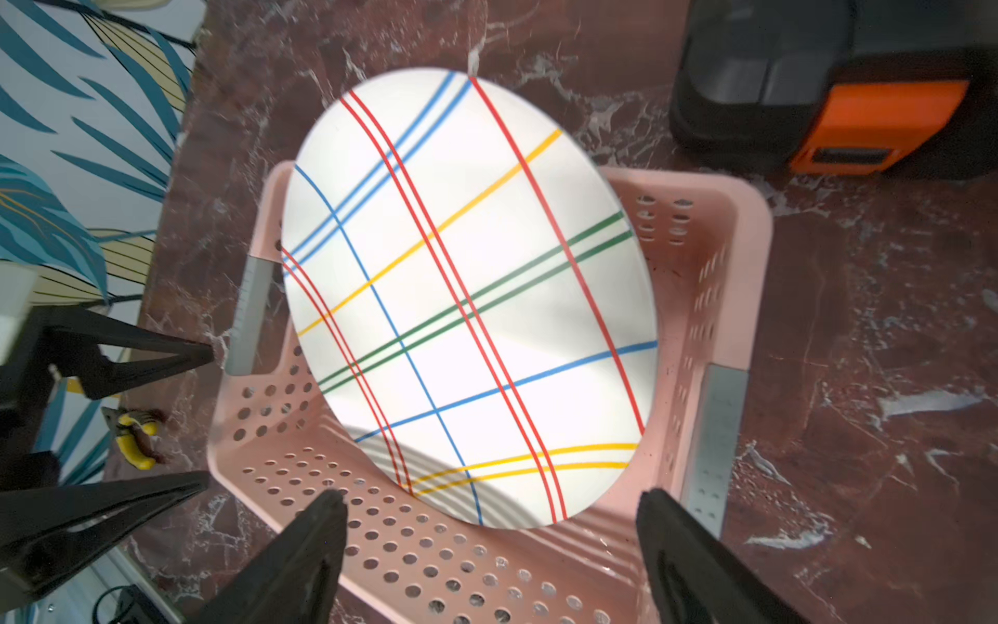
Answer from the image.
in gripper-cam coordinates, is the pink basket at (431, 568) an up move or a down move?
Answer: Down.
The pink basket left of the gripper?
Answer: Yes.
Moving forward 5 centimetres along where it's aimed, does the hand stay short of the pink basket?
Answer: Yes.
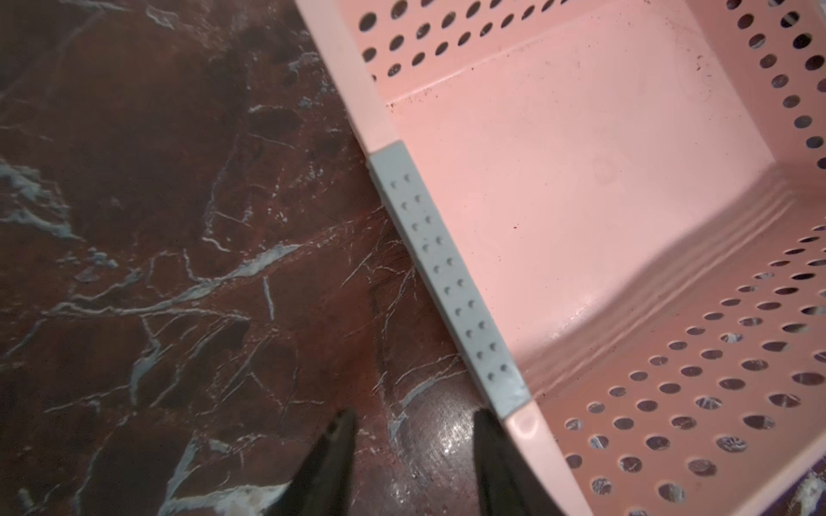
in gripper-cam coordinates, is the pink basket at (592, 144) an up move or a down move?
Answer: Up.
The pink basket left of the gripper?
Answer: No.
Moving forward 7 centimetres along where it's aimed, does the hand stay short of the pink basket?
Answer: Yes.
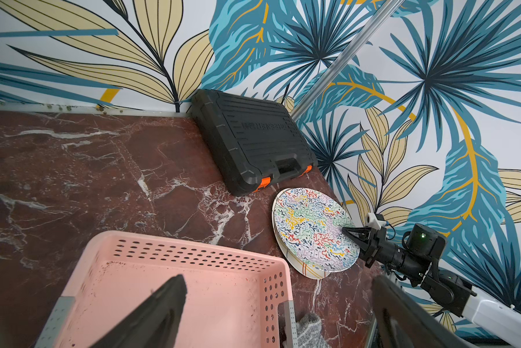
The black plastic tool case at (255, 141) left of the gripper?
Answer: Yes.
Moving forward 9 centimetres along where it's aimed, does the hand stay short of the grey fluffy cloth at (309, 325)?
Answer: Yes.
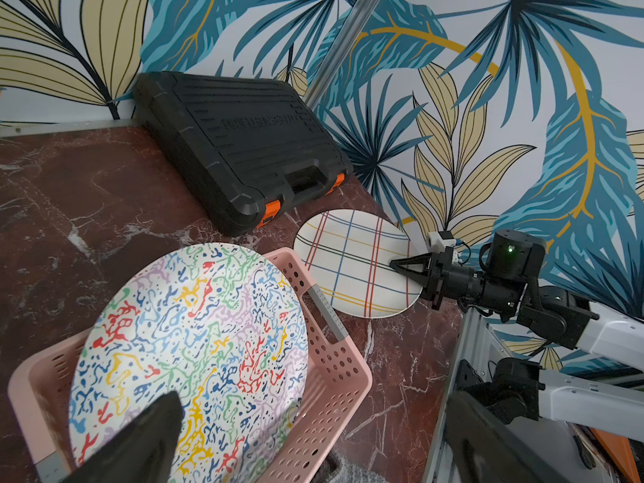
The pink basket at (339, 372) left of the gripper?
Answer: No.
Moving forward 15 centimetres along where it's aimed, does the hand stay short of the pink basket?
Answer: Yes.
